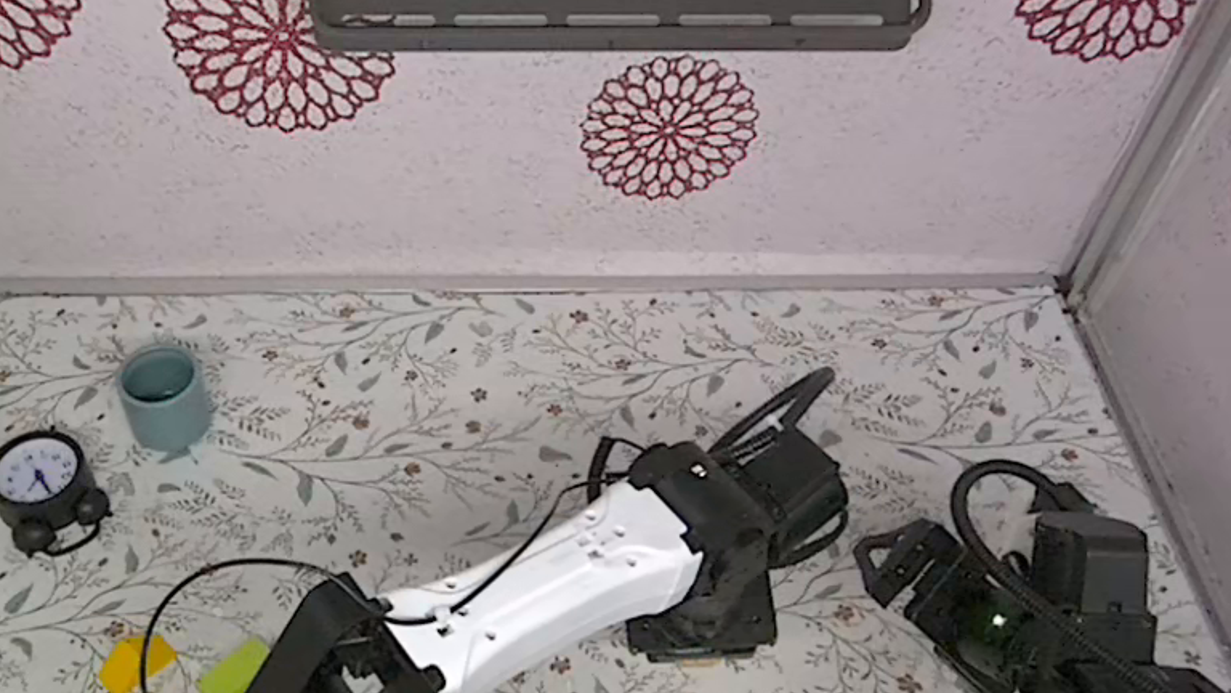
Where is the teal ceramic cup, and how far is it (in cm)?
(167, 405), 106.4 cm
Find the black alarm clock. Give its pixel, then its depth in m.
(40, 482), 1.050 m
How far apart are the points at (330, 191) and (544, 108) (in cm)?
22.6
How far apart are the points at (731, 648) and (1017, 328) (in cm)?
59.0
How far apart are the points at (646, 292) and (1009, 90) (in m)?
0.389
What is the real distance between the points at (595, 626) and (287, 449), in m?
0.538
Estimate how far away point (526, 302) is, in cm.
123.4
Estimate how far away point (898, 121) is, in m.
1.146
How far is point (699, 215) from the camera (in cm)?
123.4
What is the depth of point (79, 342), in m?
1.195
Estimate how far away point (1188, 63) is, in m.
1.063
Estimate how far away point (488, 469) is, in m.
1.099
